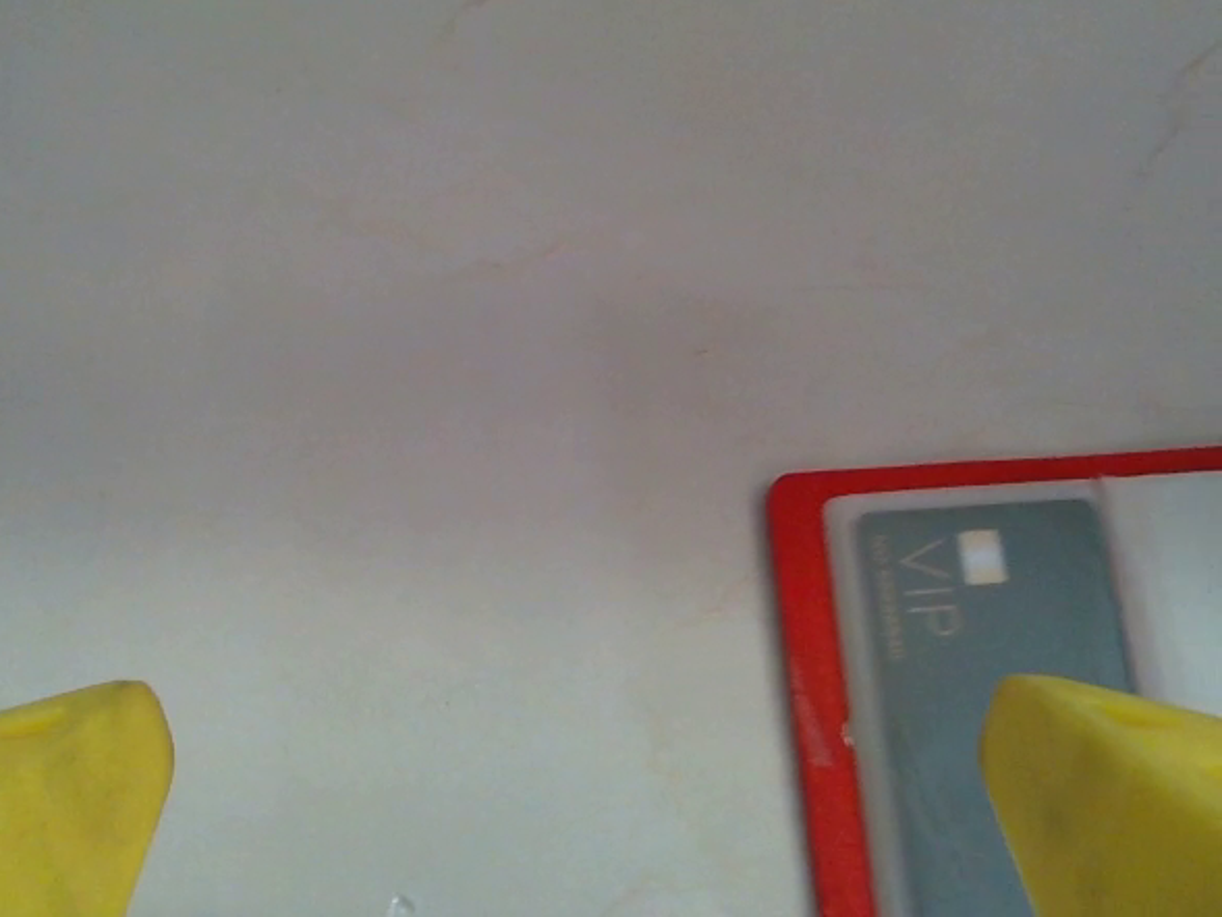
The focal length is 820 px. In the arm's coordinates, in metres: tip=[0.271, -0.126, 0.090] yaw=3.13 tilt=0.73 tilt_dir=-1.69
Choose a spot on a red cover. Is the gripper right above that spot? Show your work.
Red cover: at (795, 507)
Where the gripper would land: (537, 689)
Error right in the picture ≈ 0.057 m
Error up in the picture ≈ 0.038 m
Picture right, in the arm's axes = (cos(yaw), sin(yaw)) = (cos(3.13), sin(3.13)) = (-1.000, 0.012)
Picture up, in the arm's axes = (-sin(yaw), cos(yaw)) = (-0.012, -1.000)
Move = error right * picture right + error up * picture up = 0.057 * (-1.000, 0.012) + 0.038 * (-0.012, -1.000) = (-0.057, -0.037) m
Goal = tip + move = (0.271, -0.126) + (-0.057, -0.037) = (0.214, -0.163) m
Distance to move = sqrt((-0.057)^2 + (-0.037)^2) = 0.068 m
Lined up (within 0.02 m)? 0.068 >= 0.02, so no
